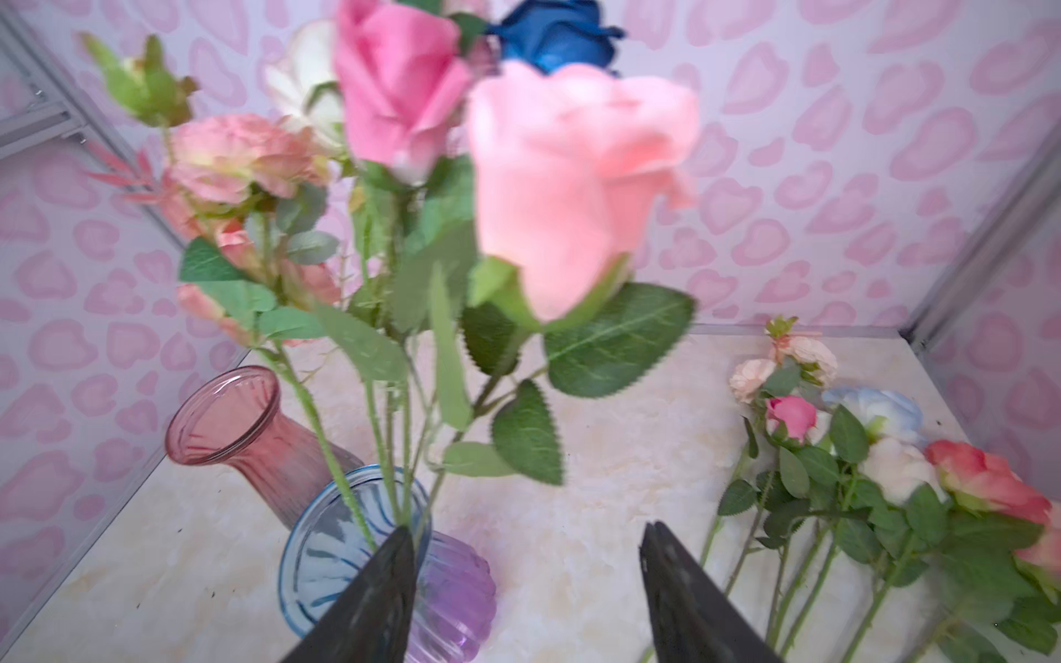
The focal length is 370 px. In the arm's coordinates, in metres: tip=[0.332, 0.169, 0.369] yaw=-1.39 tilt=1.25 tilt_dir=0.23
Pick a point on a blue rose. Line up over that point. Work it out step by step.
Blue rose: at (550, 33)
Where the gripper would land: below the image
Error right in the image ≈ 0.025 m
Error up in the image ≈ 0.162 m
Image right, in the arm's axes = (cos(yaw), sin(yaw)) = (cos(-1.39), sin(-1.39)) = (0.180, -0.984)
Image up, in the arm's axes = (-sin(yaw), cos(yaw)) = (0.984, 0.180)
Move = error right × image right + error up × image up = 0.025 × (0.180, -0.984) + 0.162 × (0.984, 0.180) = (0.164, 0.005) m
Goal = tip + move = (0.332, 0.169) + (0.164, 0.005) = (0.496, 0.174) m
Length of the move = √(0.164² + 0.005²) = 0.164 m
Lined up already (within 0.02 m)? 0.164 ≥ 0.02, so no
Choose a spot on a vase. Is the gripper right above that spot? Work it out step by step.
Vase: at (326, 551)
Where the gripper would land: below the image
Error right in the image ≈ -0.164 m
Error up in the image ≈ 0.051 m
Image right, in the arm's axes = (cos(yaw), sin(yaw)) = (cos(-1.39), sin(-1.39)) = (0.180, -0.984)
Image up, in the arm's axes = (-sin(yaw), cos(yaw)) = (0.984, 0.180)
Move = error right × image right + error up × image up = -0.164 × (0.180, -0.984) + 0.051 × (0.984, 0.180) = (0.021, 0.171) m
Goal = tip + move = (0.332, 0.169) + (0.021, 0.171) = (0.353, 0.340) m
Length of the move = √(0.021² + 0.171²) = 0.172 m
Lined up (within 0.02 m)? 0.172 ≥ 0.02, so no
